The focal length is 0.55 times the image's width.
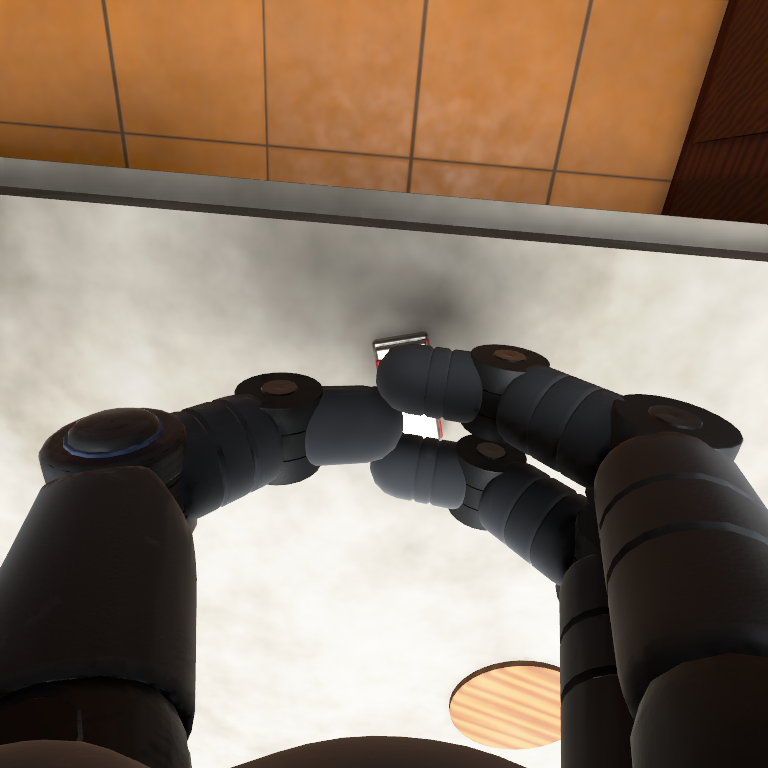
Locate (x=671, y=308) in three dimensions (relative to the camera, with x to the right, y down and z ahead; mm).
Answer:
(137, -36, 208)

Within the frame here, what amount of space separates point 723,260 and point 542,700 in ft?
1.05

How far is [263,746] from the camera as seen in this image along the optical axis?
36.9 centimetres

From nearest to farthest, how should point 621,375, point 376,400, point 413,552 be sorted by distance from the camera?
point 376,400, point 621,375, point 413,552

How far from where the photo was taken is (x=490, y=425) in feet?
0.38

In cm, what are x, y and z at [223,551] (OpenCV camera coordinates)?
(-10.3, 10.8, 28.1)

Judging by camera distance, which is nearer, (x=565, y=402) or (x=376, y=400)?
(x=565, y=402)

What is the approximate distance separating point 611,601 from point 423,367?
69mm

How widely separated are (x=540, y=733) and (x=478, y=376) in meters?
0.37

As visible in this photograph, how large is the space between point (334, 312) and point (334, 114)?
0.91 meters

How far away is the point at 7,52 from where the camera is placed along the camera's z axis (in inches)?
35.90

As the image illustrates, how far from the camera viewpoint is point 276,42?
890 millimetres

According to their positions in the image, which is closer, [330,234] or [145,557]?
[145,557]

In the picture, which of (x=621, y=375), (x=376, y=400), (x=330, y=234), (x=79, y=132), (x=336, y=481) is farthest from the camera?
(x=79, y=132)

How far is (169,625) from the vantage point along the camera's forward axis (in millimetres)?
60

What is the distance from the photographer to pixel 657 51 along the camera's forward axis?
876 millimetres

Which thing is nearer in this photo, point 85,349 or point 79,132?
point 85,349

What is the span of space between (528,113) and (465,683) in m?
1.03

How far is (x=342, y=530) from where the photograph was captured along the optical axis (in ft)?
0.89

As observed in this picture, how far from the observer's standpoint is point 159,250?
20.5 centimetres

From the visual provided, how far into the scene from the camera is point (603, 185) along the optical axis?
978 millimetres

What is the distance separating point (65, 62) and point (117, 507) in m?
1.26

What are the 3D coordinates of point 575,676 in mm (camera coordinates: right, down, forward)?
(33, 51, 76)
